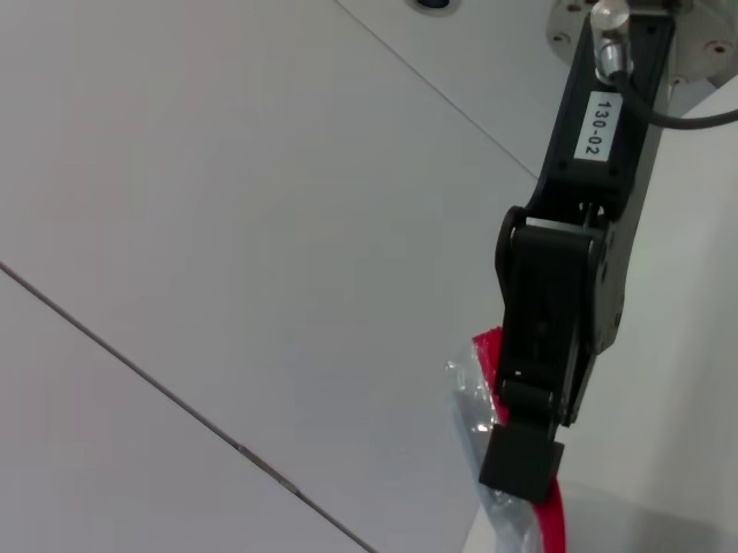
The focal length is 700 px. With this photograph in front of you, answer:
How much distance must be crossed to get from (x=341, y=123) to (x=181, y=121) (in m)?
0.12

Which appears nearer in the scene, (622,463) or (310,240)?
(622,463)

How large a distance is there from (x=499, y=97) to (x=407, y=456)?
1.070 ft

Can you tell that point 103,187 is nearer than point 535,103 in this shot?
Yes

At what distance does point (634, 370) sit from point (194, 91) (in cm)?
33.8

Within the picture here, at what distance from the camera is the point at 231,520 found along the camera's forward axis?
1.351 feet

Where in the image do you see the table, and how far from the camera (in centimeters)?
(231, 230), 46.9 centimeters

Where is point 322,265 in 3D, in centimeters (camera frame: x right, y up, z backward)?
(-2.7, 1.0, -49.4)

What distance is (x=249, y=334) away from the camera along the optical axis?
17.80 inches

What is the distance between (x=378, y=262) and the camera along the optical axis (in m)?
0.52

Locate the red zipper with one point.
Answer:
(550,519)

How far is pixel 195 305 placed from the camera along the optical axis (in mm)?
441

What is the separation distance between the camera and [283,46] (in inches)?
21.00

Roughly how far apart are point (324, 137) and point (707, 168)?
0.27 meters

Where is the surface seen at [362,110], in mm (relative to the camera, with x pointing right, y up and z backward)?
(1, 133, -550)

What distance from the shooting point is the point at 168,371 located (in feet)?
1.38

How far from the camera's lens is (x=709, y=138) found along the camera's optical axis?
0.51 metres

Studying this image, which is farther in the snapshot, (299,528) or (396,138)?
(396,138)

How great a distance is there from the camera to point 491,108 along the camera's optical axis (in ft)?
2.00
